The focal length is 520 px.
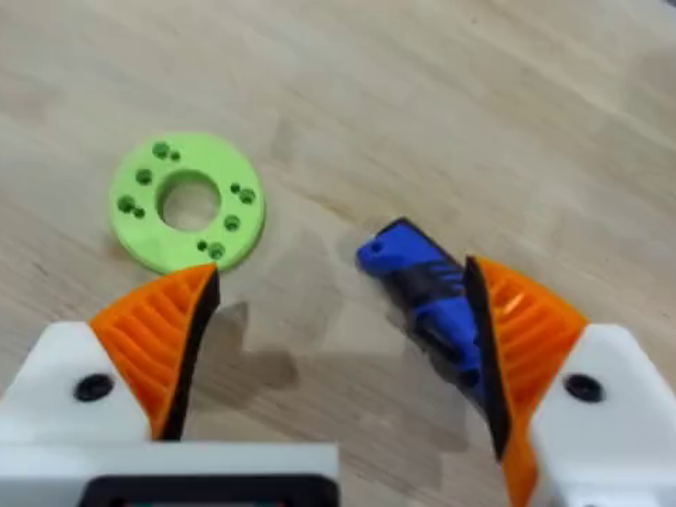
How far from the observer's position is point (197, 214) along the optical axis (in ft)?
1.046

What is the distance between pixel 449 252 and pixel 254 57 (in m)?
0.190

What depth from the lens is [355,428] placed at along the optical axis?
316mm

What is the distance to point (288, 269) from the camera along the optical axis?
1.072ft

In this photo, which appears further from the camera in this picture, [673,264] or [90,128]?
[673,264]

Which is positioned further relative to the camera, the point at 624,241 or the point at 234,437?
the point at 624,241

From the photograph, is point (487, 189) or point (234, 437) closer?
point (234, 437)

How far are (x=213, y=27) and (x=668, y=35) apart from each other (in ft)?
1.232

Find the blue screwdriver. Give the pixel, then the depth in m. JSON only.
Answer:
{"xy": [426, 295], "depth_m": 0.302}

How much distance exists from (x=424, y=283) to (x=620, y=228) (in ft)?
0.600

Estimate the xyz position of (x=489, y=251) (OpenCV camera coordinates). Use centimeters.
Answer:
(10.5, -0.2, 36.0)

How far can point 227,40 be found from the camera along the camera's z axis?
349mm

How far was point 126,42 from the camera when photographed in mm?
333

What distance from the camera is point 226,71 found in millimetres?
344

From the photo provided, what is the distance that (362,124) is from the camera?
35.9 cm

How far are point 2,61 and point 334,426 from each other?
305 mm

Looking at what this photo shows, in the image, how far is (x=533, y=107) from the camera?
0.393 meters

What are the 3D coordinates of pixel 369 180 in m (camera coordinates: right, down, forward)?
(0.021, -0.050, 0.351)

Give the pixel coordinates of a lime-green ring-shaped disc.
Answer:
(188, 202)
